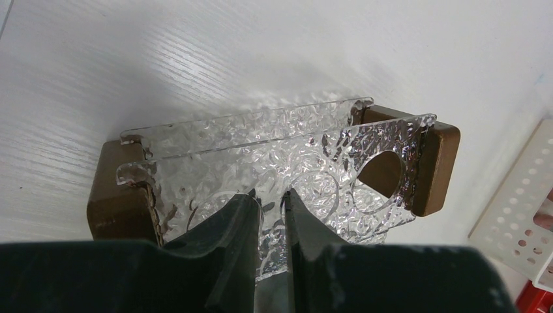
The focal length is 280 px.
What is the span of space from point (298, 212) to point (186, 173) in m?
0.05

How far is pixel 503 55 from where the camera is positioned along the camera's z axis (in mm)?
289

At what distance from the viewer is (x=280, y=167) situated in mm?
131

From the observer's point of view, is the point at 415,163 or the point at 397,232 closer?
the point at 415,163

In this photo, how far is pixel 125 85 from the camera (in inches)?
5.90

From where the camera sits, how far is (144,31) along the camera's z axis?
145 mm

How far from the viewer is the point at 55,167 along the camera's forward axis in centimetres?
14.8

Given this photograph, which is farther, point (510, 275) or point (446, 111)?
point (510, 275)

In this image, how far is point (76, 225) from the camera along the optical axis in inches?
6.40

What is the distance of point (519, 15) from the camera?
278mm

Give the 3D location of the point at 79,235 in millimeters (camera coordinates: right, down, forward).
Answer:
(-118, 44, 165)

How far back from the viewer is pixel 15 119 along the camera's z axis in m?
0.13

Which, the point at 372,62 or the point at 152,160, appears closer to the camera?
the point at 152,160

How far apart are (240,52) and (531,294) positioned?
770mm

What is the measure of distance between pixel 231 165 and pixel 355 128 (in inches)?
2.55

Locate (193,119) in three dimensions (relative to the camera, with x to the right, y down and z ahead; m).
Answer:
(-0.053, -0.024, 0.172)

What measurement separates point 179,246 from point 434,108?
270mm

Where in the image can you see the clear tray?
(293,130)
